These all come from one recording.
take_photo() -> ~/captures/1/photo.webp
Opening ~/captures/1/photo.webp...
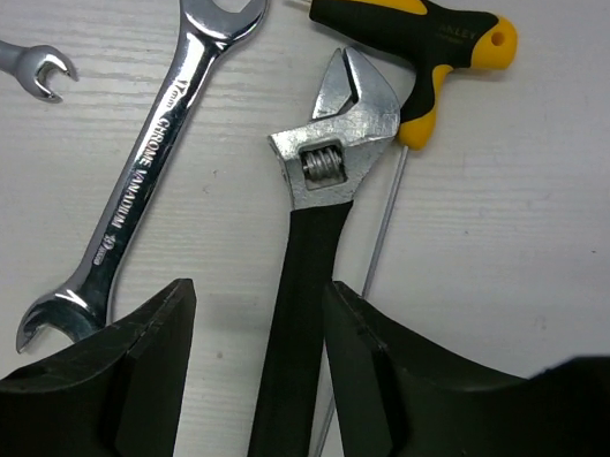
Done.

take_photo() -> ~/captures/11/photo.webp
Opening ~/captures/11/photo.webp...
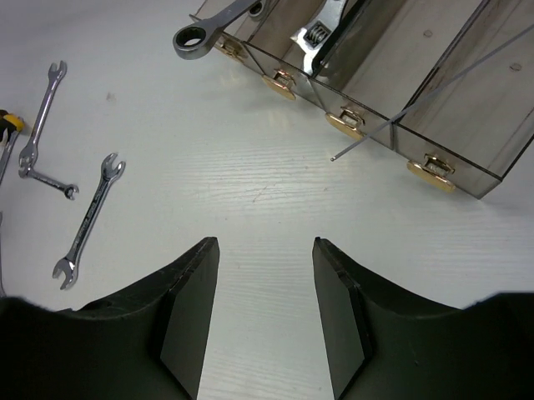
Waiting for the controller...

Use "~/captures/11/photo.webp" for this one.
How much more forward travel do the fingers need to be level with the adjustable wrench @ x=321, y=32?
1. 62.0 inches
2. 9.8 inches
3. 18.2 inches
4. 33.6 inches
2

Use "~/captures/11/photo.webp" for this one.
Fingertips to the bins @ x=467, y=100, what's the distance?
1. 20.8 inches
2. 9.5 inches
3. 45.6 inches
2

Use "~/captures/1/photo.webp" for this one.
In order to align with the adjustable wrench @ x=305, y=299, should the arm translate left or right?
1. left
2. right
2

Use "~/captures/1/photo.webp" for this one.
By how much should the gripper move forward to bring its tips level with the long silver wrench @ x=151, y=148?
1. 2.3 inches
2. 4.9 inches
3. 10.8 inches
1

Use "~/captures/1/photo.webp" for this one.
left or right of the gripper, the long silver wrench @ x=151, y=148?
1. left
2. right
1

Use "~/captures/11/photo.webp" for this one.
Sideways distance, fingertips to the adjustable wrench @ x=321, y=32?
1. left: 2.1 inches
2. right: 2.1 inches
2

